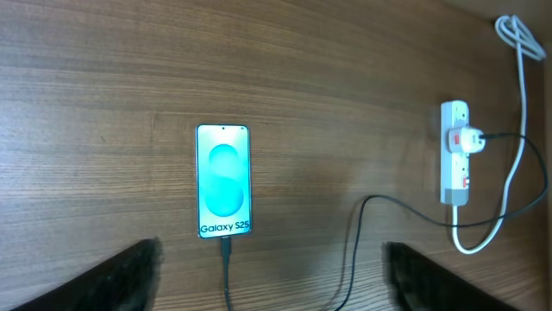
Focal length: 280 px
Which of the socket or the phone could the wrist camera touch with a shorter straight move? the phone
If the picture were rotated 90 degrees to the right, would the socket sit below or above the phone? below
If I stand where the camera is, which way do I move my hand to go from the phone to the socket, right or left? right
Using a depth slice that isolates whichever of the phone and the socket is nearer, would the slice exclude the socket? yes
